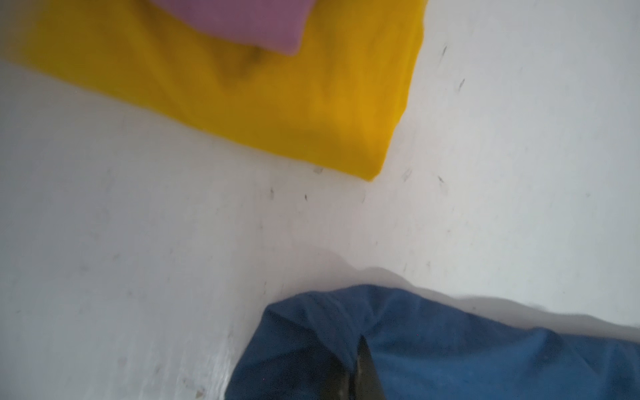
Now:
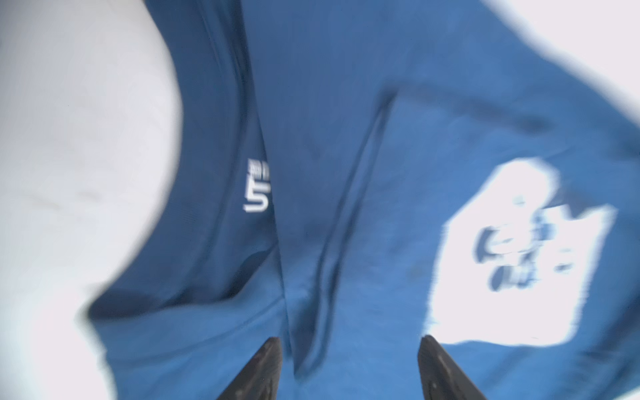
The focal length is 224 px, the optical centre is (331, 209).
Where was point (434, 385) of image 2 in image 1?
on the gripper
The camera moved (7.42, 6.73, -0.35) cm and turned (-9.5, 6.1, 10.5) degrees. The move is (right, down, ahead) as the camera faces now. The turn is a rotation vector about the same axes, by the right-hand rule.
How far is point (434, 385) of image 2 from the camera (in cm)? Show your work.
Match in image 1: it moves with the camera, so can't triangulate
Depth by eye ≈ 7.5 cm
